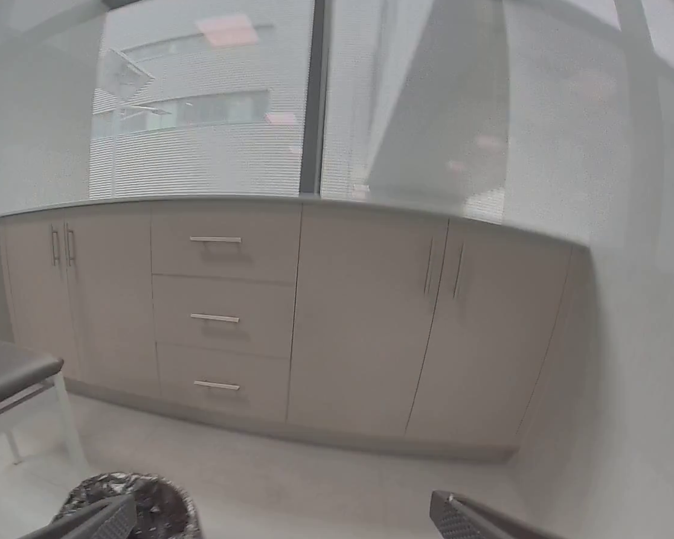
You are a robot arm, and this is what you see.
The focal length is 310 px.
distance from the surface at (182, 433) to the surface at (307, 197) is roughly 86.6 cm
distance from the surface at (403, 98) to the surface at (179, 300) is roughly 114.5 cm
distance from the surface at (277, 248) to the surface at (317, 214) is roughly 13.5 cm
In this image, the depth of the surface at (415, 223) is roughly 80.8 cm.
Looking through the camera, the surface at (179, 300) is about 85.0 cm away.
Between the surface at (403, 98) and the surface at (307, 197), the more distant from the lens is the surface at (403, 98).
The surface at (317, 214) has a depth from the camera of 81.5 cm.
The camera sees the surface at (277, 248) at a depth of 82.6 cm.
